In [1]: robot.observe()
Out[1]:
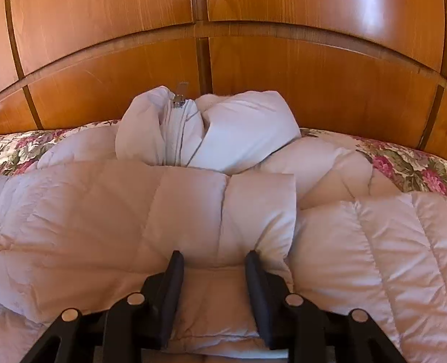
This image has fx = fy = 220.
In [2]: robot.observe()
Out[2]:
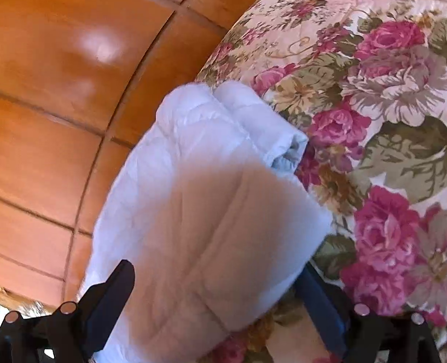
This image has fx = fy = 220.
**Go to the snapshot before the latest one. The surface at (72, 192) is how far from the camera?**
About 13.6 cm.

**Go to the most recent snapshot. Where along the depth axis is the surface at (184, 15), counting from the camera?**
Approximately 45.0 cm.

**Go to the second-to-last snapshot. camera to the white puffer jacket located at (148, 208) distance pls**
12.9 cm from the camera.

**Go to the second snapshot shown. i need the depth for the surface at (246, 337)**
Around 11.5 cm.

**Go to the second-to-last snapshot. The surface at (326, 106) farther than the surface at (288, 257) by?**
It's 18.7 cm farther away.

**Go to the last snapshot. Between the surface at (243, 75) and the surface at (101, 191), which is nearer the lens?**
The surface at (243, 75) is nearer.

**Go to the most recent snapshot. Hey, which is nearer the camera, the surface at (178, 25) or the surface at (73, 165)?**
I'd say the surface at (178, 25).

